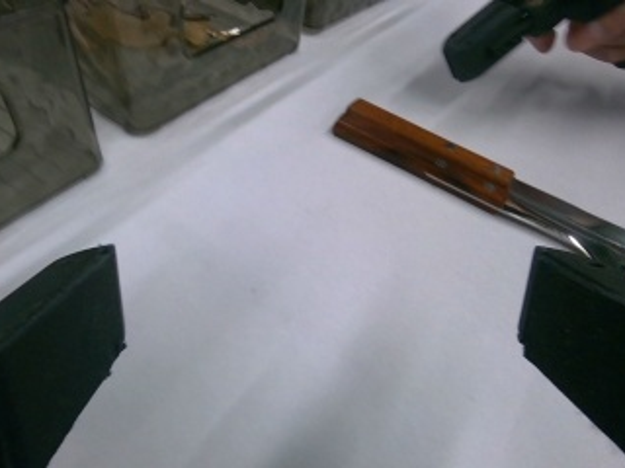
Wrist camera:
Looking through the camera, point (506, 172) is about 23cm away.
In camera coordinates, the handles located at (426, 155) has a depth of 23cm.
In the real scene, the handles located at (426, 155) and point (348, 256) are separated by 8cm, point to point.
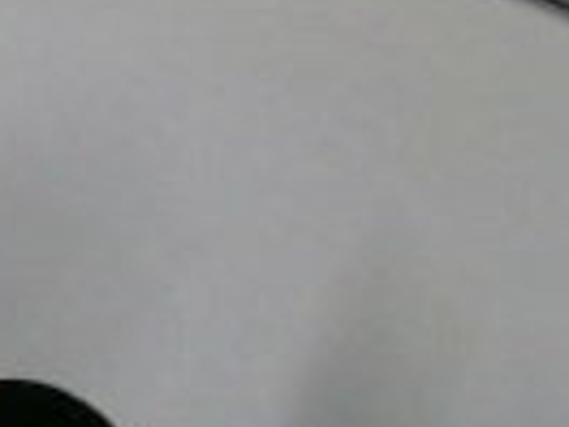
Looking through the camera, point (562, 222) is about 18cm away.
In camera coordinates, point (467, 53) has a depth of 21cm.
In the real scene, point (234, 381) and point (381, 19) are separated by 9cm, point to point.
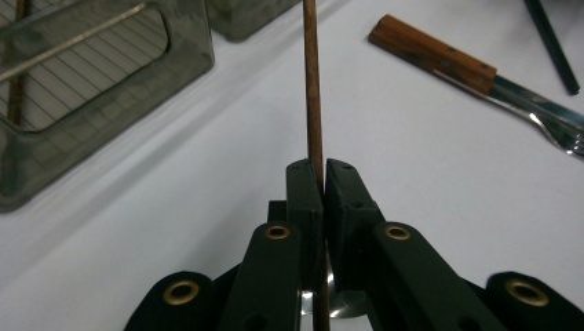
Looking through the camera, the long spoon located at (313, 88) is about 12cm away.
In camera coordinates, point (24, 276) has a depth of 14cm.
In the real scene, the long spoon located at (313, 88) and point (568, 33) are separated by 30cm, point to point.
